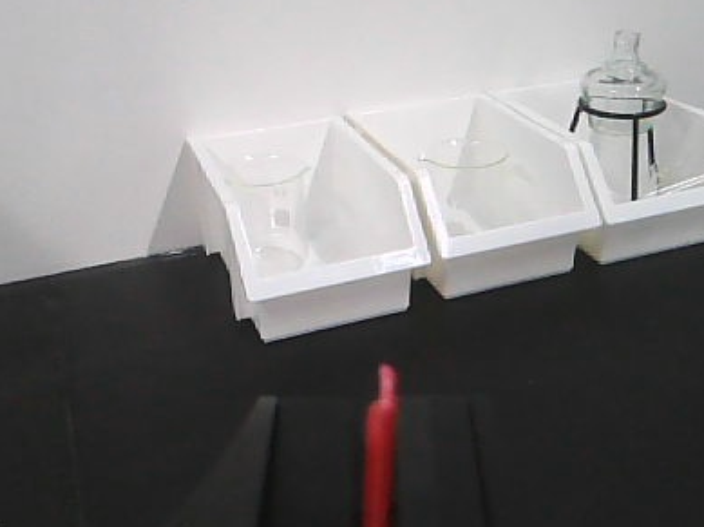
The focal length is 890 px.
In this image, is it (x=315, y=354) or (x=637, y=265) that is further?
(x=637, y=265)

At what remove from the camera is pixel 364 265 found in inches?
27.79

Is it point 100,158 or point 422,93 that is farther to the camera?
point 422,93

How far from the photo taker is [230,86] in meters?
0.840

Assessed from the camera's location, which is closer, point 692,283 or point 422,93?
point 692,283

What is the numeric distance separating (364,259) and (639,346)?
0.738 ft

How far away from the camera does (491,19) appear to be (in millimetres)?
902

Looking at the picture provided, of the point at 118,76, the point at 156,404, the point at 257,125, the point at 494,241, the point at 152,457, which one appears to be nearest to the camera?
the point at 152,457

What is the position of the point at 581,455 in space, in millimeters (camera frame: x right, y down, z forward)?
(150, 125, 585)

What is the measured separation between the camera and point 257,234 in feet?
2.579

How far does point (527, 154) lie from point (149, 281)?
370mm

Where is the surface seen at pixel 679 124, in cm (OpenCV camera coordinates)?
(31.9, -13.6, 85.9)

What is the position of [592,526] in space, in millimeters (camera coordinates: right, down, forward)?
(142, 154, 530)

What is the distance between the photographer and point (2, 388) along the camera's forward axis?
2.264 feet

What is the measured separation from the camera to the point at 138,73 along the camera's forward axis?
0.806 m

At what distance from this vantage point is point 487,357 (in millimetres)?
689

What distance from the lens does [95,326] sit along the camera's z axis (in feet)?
2.507

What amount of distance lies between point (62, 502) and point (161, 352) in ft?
0.558

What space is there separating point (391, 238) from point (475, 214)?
7.9 centimetres

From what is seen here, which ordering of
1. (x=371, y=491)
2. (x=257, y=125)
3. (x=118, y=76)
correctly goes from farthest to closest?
(x=257, y=125)
(x=118, y=76)
(x=371, y=491)

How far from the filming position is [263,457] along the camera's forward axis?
0.103 metres

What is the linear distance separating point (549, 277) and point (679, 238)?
0.450ft

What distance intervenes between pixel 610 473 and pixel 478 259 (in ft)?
0.782
